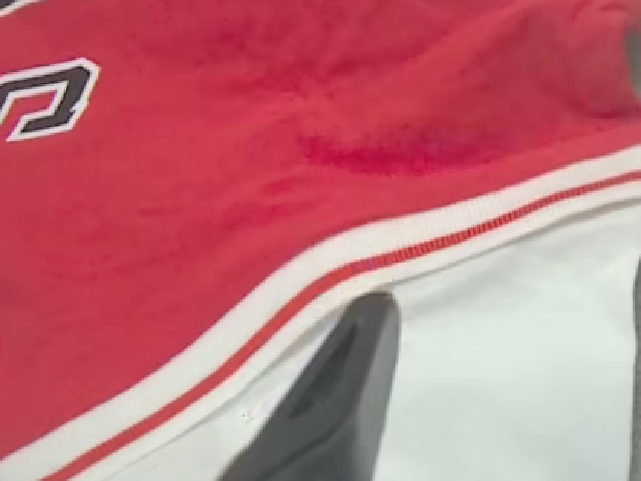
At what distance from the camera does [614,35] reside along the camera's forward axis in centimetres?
13.9

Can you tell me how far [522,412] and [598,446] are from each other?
0.051 ft

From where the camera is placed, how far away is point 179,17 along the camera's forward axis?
203 mm

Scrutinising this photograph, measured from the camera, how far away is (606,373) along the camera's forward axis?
0.440 feet

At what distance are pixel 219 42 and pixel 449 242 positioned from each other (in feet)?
0.27

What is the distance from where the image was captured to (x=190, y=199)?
0.620 ft

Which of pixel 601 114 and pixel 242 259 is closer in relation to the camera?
pixel 601 114

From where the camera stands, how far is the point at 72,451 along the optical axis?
185mm

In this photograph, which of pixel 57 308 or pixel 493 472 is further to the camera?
pixel 57 308

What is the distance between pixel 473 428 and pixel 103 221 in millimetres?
102

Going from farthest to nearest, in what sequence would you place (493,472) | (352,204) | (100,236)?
1. (100,236)
2. (352,204)
3. (493,472)

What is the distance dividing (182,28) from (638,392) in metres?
0.14

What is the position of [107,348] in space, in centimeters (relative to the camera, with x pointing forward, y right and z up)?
(19.1, -4.5, -2.4)

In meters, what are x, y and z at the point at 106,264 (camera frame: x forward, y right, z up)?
(0.195, -0.047, -0.005)

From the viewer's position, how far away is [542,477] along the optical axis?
0.14 meters

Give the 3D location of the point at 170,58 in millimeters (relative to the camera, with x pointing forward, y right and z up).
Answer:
(207, -36, 46)

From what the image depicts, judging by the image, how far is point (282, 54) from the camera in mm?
187

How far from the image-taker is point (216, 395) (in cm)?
17.4

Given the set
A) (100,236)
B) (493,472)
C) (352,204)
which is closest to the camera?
(493,472)

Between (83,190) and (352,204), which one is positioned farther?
(83,190)

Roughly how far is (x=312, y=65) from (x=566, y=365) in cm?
9.2

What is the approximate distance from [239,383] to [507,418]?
0.06 meters

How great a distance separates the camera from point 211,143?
19.2 cm
